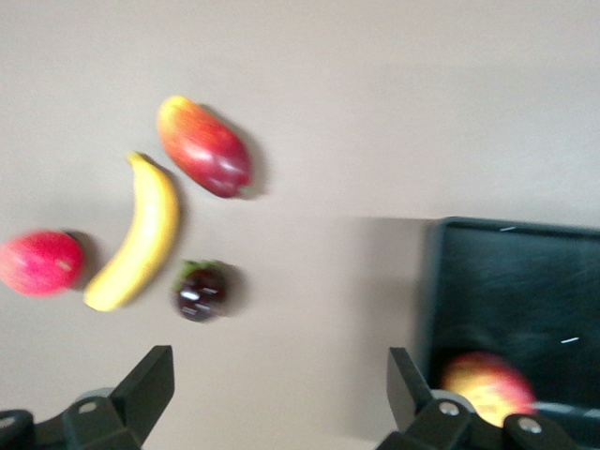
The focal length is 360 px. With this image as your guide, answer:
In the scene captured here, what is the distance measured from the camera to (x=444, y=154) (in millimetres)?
362

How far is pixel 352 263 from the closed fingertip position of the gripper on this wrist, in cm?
23.6

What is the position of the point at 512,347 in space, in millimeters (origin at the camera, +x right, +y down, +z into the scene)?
(214, 121, 369)

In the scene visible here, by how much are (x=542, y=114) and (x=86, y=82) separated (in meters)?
0.494

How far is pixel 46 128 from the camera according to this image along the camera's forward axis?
440 millimetres

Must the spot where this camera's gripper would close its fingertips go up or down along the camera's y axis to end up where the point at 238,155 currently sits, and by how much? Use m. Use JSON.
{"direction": "up", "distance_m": 0.134}

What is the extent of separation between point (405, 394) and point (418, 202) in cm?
27.5

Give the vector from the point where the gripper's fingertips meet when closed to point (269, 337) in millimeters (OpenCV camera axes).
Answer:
(-28, 61, 251)

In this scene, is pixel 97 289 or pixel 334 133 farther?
pixel 97 289

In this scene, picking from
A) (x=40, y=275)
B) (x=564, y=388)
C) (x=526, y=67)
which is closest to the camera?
(x=526, y=67)

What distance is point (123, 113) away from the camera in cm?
42.0

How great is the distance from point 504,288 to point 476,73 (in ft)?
0.702

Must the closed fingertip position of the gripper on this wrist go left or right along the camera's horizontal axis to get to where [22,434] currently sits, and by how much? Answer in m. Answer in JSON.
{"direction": "left", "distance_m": 0.064}

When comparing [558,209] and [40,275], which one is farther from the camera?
[40,275]

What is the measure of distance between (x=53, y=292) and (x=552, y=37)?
0.577m

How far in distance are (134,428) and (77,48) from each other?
1.510 feet

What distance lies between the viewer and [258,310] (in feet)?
1.362

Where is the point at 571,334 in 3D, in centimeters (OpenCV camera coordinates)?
(26.6, 10.5, 35.7)

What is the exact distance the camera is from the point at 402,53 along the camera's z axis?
14.16 inches

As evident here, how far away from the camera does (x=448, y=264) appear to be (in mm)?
371

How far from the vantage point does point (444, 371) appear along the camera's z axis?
0.383 metres

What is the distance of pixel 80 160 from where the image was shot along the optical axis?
43.6 cm

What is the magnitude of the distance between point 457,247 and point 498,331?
97 mm

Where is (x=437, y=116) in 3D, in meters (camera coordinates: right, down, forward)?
(0.134, -0.112, 0.360)

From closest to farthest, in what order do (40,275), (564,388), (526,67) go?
(526,67) < (564,388) < (40,275)

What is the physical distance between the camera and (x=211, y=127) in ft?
1.157
